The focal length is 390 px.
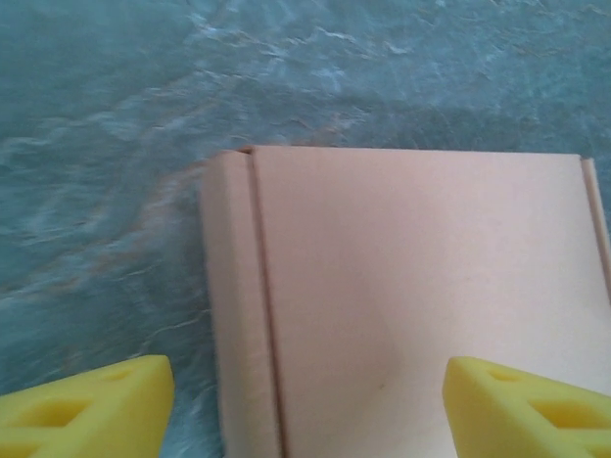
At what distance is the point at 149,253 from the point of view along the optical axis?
0.388ft

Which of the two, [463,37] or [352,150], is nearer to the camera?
[352,150]

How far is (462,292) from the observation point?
116 millimetres

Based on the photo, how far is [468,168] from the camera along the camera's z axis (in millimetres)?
126

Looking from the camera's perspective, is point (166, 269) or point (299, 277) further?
point (166, 269)

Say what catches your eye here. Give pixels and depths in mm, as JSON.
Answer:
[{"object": "paper box", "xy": [405, 290], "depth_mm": 107}, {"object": "bench", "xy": [93, 142], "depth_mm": 115}]

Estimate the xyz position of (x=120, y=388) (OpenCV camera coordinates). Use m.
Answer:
(-0.035, 0.031, 0.073)

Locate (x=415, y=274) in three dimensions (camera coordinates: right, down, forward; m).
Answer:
(0.031, 0.013, 0.109)

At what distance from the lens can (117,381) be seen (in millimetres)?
76

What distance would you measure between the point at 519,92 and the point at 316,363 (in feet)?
0.640

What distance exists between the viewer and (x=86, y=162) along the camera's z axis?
114 millimetres

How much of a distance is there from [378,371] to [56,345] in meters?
0.088

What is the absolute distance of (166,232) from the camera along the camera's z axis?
12.1 centimetres

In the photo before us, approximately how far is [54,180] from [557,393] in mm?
133

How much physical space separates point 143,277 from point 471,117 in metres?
0.166

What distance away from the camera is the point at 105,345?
4.33 inches

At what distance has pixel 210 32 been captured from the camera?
0.444 feet

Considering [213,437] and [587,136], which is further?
[587,136]
